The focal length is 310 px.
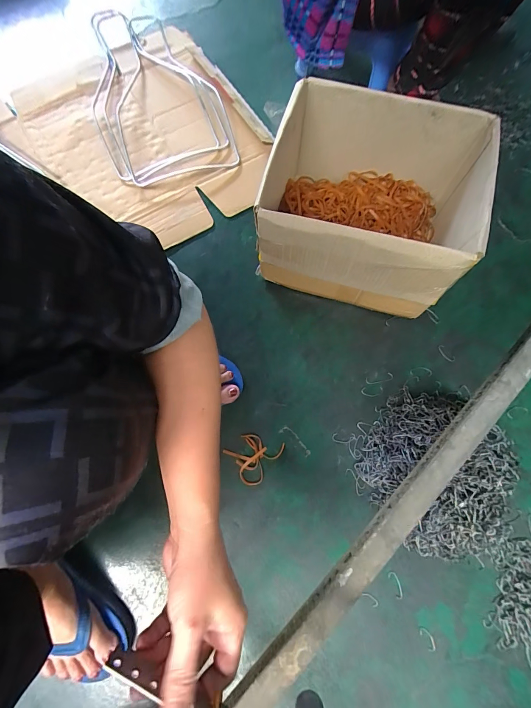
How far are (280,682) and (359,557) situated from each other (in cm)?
14.3

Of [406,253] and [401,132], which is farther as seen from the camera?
[401,132]

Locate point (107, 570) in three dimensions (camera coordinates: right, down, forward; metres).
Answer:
(-0.249, 0.340, 0.490)

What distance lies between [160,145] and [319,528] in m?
0.846

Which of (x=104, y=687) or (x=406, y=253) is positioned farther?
(x=104, y=687)

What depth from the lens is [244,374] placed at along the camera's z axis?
0.568 meters

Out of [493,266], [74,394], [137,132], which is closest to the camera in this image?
[74,394]

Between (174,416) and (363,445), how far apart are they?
0.371 meters

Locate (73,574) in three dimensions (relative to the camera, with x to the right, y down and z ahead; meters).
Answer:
(-0.295, 0.338, 0.477)

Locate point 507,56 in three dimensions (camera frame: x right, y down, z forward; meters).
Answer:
(0.610, -0.750, 0.785)

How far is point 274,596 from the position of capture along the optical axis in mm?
486

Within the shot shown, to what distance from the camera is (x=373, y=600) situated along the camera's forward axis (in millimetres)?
475

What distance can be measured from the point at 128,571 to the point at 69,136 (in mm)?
902

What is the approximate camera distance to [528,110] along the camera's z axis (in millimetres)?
750

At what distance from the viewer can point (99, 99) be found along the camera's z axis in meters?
0.730

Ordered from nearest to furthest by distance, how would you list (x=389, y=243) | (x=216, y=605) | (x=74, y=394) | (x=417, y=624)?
(x=74, y=394) → (x=216, y=605) → (x=389, y=243) → (x=417, y=624)

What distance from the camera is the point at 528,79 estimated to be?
30.45 inches

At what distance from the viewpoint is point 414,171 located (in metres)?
0.604

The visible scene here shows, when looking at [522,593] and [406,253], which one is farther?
[522,593]

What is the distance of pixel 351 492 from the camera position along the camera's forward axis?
0.518 meters

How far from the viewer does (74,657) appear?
1.420 feet

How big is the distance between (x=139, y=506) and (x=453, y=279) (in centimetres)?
60.4

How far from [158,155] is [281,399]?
0.611m
